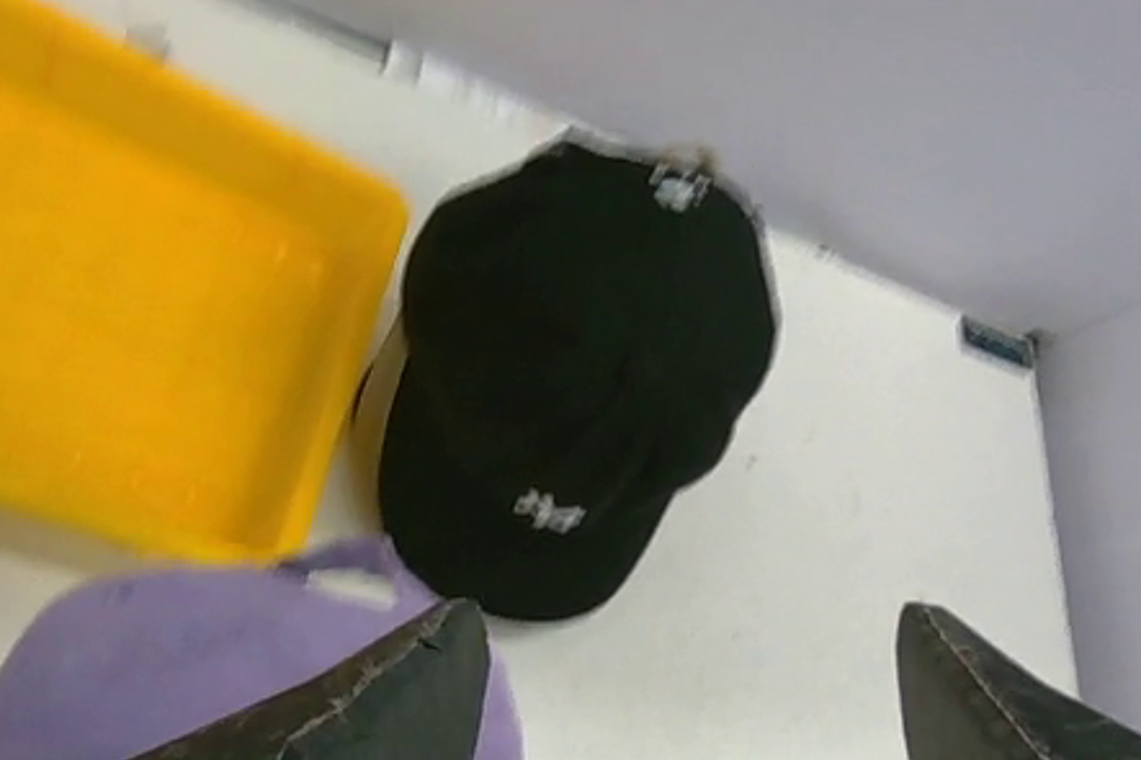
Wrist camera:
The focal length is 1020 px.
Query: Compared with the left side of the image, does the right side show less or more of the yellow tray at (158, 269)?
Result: less
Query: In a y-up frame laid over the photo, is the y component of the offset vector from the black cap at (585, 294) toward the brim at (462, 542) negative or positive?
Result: negative
